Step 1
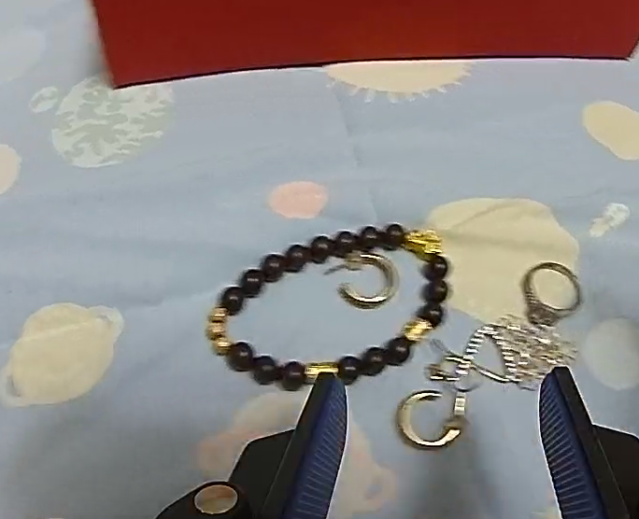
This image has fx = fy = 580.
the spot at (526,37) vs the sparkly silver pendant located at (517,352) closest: The sparkly silver pendant located at (517,352).
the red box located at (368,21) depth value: 20.9 cm.
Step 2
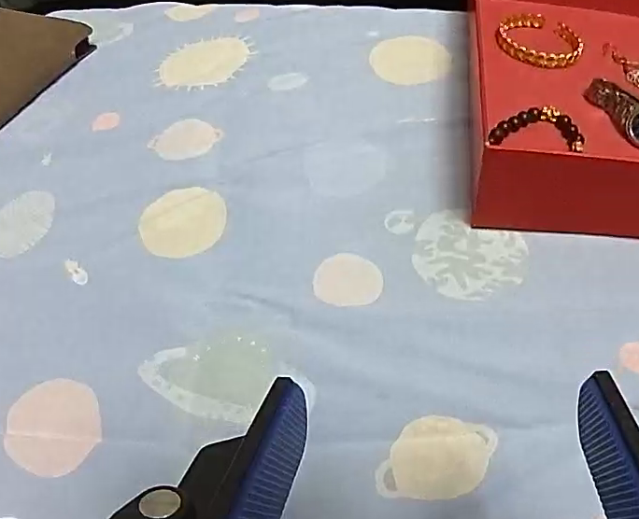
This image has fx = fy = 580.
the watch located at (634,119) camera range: 27.9 cm.
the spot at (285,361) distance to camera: 22.5 cm.
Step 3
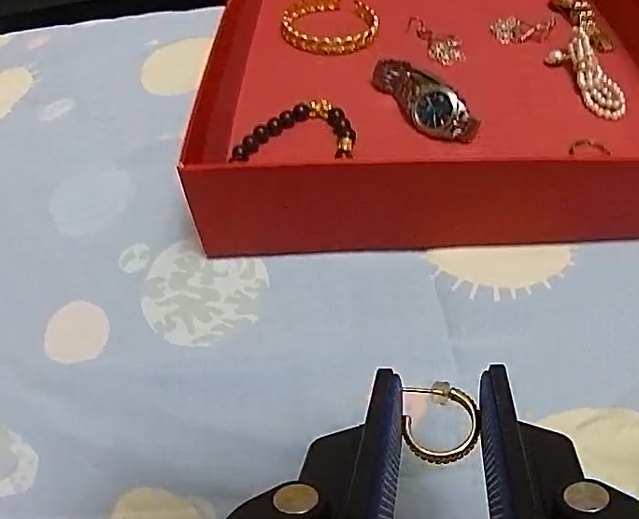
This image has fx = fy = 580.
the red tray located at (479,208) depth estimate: 20.5 cm.
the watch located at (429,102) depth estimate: 26.2 cm.
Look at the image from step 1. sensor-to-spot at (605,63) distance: 23.7 cm.
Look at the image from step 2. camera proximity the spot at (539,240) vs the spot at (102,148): The spot at (539,240).
